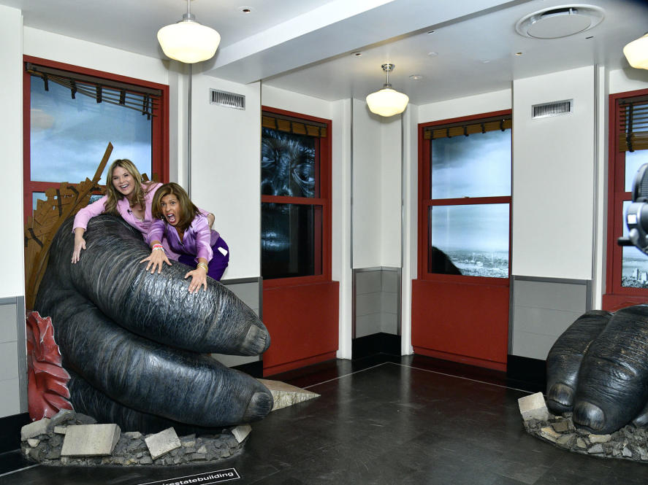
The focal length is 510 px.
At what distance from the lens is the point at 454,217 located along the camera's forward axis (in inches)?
231

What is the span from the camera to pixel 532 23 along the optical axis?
3.59 m

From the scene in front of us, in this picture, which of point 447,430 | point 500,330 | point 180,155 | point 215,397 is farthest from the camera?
point 500,330

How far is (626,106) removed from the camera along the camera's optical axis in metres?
4.59

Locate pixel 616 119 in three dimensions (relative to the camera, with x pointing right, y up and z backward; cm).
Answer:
(265, 112, -464)

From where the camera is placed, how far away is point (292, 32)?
11.7 feet

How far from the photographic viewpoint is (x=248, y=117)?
470cm

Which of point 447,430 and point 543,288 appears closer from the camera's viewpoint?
point 447,430

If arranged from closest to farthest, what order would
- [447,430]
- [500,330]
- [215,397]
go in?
[215,397], [447,430], [500,330]

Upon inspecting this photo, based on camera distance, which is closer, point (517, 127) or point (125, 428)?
point (125, 428)

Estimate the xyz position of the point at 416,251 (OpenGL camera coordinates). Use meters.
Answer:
(1.10, -0.10, -6.05)

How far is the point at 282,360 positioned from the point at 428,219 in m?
2.38

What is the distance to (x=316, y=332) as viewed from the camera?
555 cm

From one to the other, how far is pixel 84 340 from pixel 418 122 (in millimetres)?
4436

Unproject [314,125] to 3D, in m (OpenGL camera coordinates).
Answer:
(-0.11, 1.30, -5.68)

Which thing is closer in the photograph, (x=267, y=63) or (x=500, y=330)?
(x=267, y=63)

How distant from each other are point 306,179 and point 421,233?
1.51 meters

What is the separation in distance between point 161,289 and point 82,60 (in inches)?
88.6

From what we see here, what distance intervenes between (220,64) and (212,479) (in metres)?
3.09

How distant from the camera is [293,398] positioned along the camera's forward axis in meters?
4.19

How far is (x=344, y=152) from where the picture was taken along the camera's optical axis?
575 centimetres

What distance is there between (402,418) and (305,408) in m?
0.78

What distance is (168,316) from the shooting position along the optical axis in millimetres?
2826
